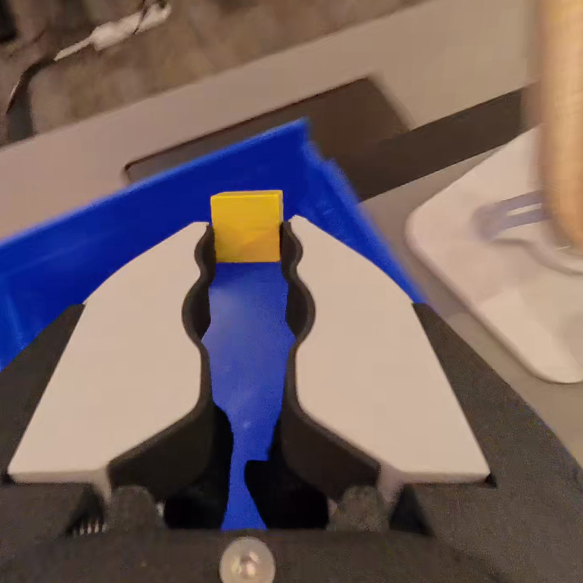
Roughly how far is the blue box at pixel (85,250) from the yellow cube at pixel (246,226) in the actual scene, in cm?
Around 18.0 centimetres.
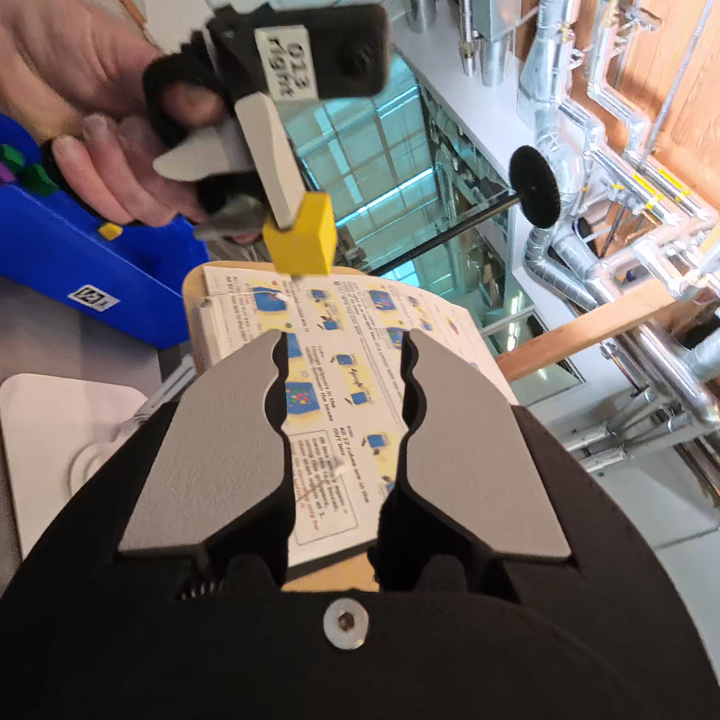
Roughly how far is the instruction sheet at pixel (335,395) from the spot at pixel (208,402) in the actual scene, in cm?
Around 26.4 centimetres.
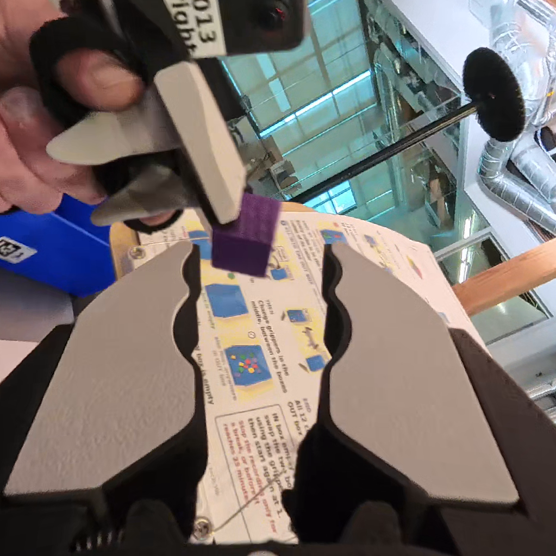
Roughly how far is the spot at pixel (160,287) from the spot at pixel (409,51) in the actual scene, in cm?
Around 541.2 centimetres.
